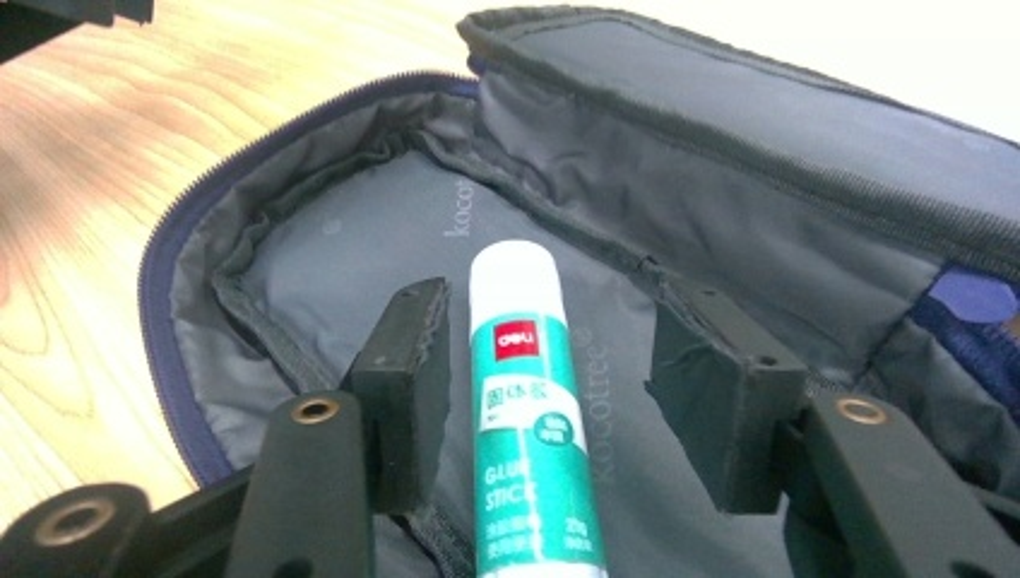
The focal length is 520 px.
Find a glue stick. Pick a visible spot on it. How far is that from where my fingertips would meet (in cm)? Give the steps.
Where the fingertips would meet: pixel (550, 319), depth ~ 11.2 cm
Glue stick: pixel (530, 422), depth ~ 9.1 cm
Forward = object depth - fingertip depth = 9.1 - 11.2 = -2.1 cm
Right of the fingertips ~ -0.5 cm
Down from the fingertips ~ 1.7 cm
Straight-line distance = sqrt(forward**2 + right**2 + down**2) = sqrt((-2.1)**2 + (-0.5)**2 + 1.7**2) = 2.7 cm
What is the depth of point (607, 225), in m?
0.17
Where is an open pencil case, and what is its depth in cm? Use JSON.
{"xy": [749, 196], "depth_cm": 13.7}
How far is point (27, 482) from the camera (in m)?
0.15
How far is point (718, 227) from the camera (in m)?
0.14
